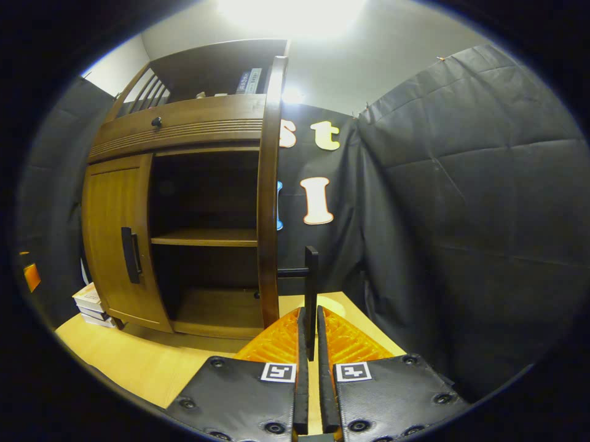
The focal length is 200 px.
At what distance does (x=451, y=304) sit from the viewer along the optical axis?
0.522m

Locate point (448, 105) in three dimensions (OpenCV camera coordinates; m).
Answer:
(0.584, -0.522, 0.456)

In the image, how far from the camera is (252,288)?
69.2cm

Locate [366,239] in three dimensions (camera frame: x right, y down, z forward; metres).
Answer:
(0.401, 0.115, 1.047)

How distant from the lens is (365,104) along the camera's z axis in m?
1.349

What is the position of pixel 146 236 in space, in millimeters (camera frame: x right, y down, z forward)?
(-322, 35, 336)

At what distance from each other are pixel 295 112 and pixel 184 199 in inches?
41.64

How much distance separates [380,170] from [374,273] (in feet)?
2.086

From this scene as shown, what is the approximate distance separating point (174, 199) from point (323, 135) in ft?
3.493

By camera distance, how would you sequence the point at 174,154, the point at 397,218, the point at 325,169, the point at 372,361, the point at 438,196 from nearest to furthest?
1. the point at 372,361
2. the point at 174,154
3. the point at 438,196
4. the point at 397,218
5. the point at 325,169

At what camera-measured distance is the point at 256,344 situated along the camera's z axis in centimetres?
8.3

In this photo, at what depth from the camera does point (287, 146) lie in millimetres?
1198

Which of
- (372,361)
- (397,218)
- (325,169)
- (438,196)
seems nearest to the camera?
(372,361)

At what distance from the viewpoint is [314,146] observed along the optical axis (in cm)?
122.7

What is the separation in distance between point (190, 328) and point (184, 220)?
411 mm

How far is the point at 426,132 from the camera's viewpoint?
62.5cm

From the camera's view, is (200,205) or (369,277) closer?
(200,205)

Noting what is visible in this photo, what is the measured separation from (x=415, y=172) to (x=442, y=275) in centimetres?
51.0

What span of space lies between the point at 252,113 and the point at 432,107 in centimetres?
75.8

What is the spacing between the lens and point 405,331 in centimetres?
70.4

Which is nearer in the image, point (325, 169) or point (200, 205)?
point (200, 205)

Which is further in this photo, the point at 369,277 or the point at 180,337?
the point at 369,277

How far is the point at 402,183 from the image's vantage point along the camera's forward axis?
80.8 cm
